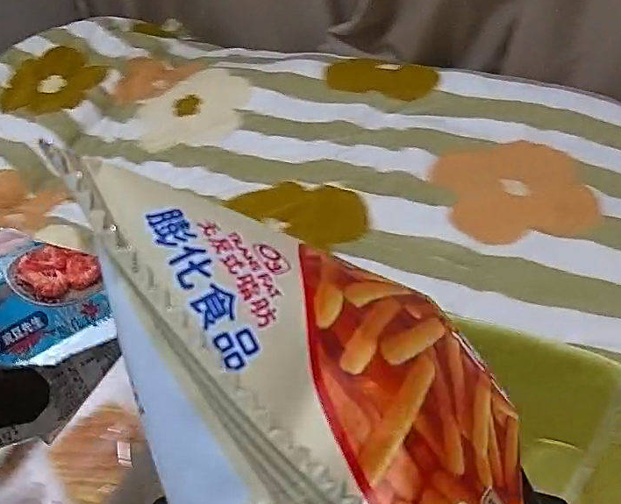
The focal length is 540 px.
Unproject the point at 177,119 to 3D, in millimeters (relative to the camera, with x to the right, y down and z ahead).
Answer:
(-288, -289, 1120)

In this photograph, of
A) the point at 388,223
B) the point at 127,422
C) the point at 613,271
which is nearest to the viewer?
the point at 127,422

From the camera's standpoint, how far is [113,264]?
76mm

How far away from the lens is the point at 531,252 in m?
0.73

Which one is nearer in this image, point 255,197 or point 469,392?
point 469,392

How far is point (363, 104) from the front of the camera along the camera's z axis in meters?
1.07

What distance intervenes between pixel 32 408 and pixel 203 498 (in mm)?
99

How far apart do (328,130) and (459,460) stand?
99.3cm

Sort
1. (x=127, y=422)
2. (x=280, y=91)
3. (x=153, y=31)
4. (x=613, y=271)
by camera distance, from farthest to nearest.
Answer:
(x=153, y=31)
(x=280, y=91)
(x=613, y=271)
(x=127, y=422)

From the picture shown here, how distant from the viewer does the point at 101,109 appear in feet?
3.97

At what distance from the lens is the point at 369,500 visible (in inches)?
2.58

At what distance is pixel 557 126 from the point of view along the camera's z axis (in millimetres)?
931

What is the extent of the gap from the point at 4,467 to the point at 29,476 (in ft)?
0.11

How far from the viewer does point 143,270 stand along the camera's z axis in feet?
0.25

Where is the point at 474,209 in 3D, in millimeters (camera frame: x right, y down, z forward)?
(256, -70, 817)

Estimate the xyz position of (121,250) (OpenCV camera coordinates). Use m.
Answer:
(-0.028, -0.001, 0.076)

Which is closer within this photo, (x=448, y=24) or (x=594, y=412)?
(x=594, y=412)

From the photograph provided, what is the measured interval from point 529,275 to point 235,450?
2.339 ft

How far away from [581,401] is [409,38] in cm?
116.2

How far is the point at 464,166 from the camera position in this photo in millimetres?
896

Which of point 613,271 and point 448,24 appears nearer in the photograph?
point 613,271

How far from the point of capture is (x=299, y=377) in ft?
0.24

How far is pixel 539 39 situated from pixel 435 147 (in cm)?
49.6
